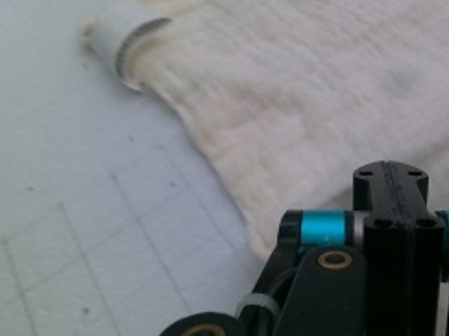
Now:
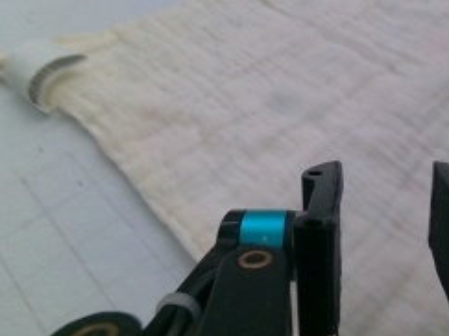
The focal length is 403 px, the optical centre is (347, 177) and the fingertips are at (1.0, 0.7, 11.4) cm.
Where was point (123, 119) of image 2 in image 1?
[213, 99]
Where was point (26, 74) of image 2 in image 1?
[113, 44]
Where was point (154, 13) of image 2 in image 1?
out of view
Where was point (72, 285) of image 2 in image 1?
[167, 317]
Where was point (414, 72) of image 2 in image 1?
out of view
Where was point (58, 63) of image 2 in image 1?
[142, 29]
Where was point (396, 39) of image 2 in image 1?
out of view
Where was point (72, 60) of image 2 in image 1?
[157, 24]
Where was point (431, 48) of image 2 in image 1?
out of view
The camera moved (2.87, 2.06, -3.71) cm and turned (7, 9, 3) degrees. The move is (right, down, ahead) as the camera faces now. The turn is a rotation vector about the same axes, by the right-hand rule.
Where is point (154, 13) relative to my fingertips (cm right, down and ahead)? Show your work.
Same point in image 1: out of view, so can't triangulate
Depth by eye ≈ 25.9 cm
Right of the camera ≈ -12.6 cm
Down from the camera ≈ -10.6 cm
Offset = (right, down, depth) − fingertips = (-12.6, -10.6, 25.9) − (1.0, 0.7, 11.4) = (-13.6, -11.3, 14.5) cm
Between the fingers? no
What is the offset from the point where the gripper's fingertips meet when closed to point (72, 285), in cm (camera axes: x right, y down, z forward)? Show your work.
Same point in image 1: (167, 317)
Lens distortion: small
Corrected for the turn = (167, 317) rotated by (-7, -9, -3) degrees = (82, 404)
Parallax in y = 404 − 285 = 119 px
Pixels from centre = 404 − 177 = 227 px
Depth = (focal length × move down − pixels from centre × move ahead) ÷ parallax = (403 × 2.06 − 227 × (-3.71)) ÷ 119 = (830.18 − (-842.17)) ÷ 119 = 1672.35 ÷ 119 = 14.1 cm
Right of the camera ≈ -9.8 cm
Down from the camera ≈ 3.8 cm
Offset = (right, down, depth) − fingertips = (-9.8, 3.8, 14.1) − (1.0, 0.7, 11.4) = (-10.8, 3.1, 2.7) cm
Between the fingers? no
